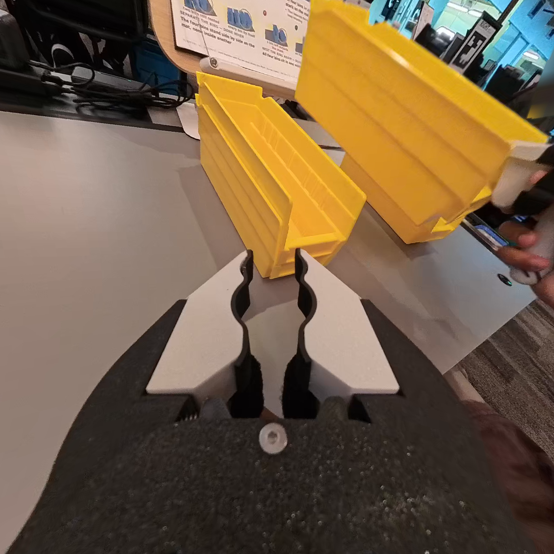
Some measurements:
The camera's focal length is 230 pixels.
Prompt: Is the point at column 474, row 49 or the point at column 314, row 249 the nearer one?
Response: The point at column 314, row 249 is nearer.

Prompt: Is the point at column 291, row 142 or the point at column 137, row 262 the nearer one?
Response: The point at column 137, row 262 is nearer.

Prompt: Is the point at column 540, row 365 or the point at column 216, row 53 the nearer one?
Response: The point at column 216, row 53 is nearer.

